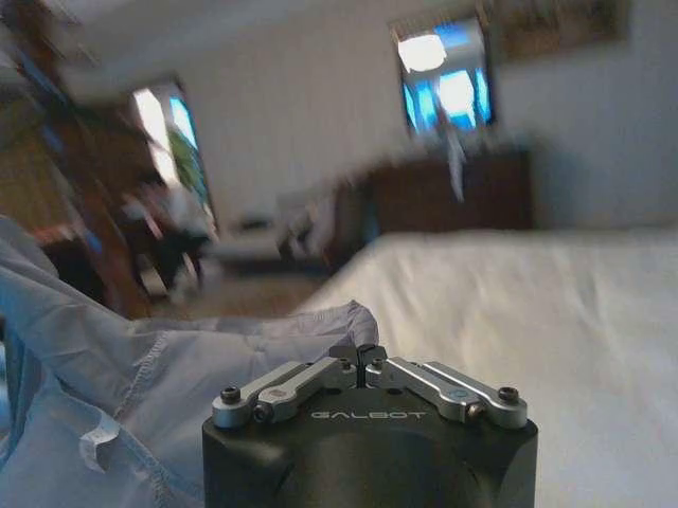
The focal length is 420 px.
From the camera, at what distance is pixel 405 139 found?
3.54 metres

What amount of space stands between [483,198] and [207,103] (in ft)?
9.99

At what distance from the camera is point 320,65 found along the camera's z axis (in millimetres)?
3686

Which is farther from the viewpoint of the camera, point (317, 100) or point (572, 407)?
point (317, 100)

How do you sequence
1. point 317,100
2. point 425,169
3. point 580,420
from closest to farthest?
point 580,420 → point 425,169 → point 317,100

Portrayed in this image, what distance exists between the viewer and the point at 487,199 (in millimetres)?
2944

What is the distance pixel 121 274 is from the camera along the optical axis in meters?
0.91

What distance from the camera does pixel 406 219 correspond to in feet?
10.70

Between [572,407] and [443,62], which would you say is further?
[443,62]

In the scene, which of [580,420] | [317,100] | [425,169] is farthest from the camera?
[317,100]

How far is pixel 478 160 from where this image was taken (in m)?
2.90

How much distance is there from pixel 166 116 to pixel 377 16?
2.61 meters

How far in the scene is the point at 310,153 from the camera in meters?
4.00

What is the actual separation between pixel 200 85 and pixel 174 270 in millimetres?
2023

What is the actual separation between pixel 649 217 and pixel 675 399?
298.2cm

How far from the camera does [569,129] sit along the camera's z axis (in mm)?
2995

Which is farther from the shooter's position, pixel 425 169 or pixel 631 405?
pixel 425 169

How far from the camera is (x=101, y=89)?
4652 mm

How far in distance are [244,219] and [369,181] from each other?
1806mm

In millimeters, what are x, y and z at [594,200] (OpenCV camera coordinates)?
(1940, -422, 3052)

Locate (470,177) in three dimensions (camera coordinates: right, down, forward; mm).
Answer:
(979, -571, 2951)

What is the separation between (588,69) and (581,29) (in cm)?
26.9

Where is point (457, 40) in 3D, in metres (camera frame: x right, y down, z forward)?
(0.936, -1.642, 3.115)
